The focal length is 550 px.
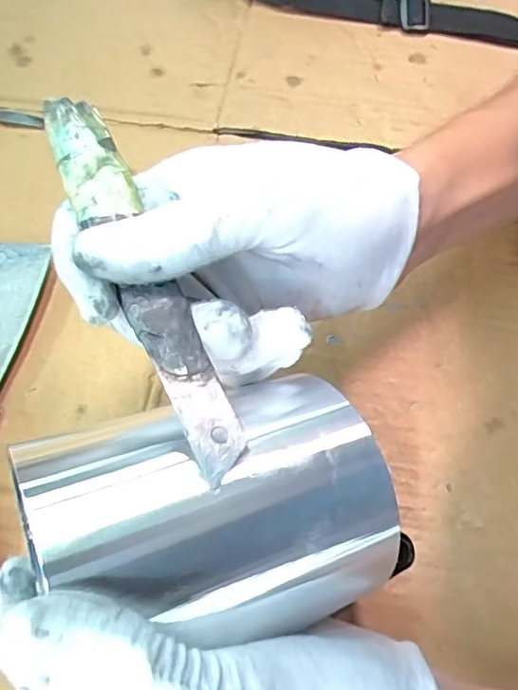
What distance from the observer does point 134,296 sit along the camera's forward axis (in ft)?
0.563

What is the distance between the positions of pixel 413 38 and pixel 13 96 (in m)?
0.286

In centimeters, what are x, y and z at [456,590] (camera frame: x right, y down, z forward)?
(8.7, 10.9, 24.1)

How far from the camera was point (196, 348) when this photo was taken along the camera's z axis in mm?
173

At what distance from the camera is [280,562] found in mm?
176

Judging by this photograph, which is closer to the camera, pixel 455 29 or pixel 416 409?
pixel 416 409

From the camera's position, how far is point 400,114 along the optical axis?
362mm

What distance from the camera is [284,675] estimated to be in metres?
0.144

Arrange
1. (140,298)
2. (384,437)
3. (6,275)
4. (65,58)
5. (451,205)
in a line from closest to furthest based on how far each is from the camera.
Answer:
(140,298) < (451,205) < (384,437) < (6,275) < (65,58)

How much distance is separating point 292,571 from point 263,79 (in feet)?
1.067

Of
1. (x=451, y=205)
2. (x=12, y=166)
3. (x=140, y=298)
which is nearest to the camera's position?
(x=140, y=298)

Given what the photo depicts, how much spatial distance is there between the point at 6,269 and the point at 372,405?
209 mm

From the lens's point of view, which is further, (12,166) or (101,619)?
(12,166)

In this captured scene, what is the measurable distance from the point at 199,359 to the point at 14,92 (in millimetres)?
307

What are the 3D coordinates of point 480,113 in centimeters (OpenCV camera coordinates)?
(10.4, -10.9, 25.7)

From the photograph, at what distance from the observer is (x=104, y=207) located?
0.183 meters

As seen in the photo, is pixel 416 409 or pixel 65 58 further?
pixel 65 58

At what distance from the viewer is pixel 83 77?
1.243 ft

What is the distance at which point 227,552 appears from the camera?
17.0cm

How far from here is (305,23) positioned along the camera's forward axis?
0.405 metres

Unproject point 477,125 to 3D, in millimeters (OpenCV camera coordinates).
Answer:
(99, -100, 248)

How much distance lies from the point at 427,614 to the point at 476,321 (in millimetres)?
151

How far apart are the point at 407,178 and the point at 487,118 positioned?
87mm
